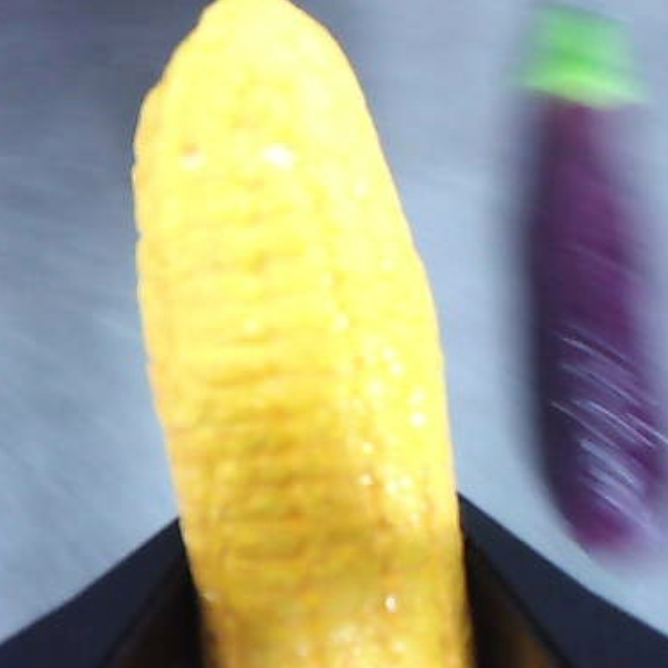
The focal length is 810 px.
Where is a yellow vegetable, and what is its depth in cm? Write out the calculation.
Pixel: (287, 298)
Opposite edges: (158, 409), (442, 372)
Size in pixels = sqrt((442 - 158)^2 + (409 - 372)^2) = 286 px
Actual size: about 3.5 cm
Distance from the camera = focal length * actual size / size in pixels = 810 * 3.5 / 286 = 9.9 cm
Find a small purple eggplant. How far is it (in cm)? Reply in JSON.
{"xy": [611, 458], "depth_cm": 23.5}
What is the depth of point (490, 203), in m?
0.249
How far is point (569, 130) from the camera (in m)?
0.246
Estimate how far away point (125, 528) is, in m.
0.240
